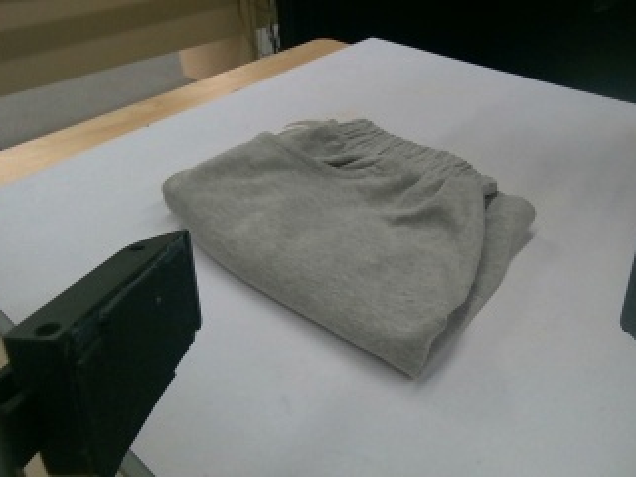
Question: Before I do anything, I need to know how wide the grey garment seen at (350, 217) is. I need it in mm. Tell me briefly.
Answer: The real-world width of the grey garment seen at (350, 217) is close to 212 millimeters.

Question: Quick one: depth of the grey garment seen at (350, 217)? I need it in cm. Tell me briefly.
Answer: The grey garment seen at (350, 217) lies at roughly 30.6 centimeters from the camera.

